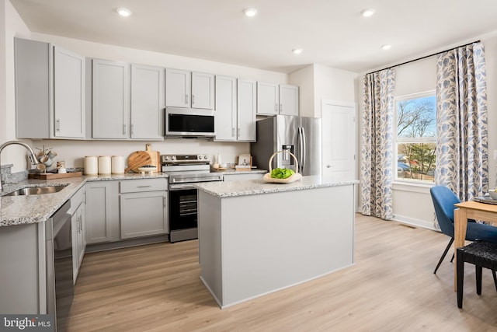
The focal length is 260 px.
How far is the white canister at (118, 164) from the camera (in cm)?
368.0
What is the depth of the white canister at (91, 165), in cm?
345.9
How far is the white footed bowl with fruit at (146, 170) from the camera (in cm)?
367.3
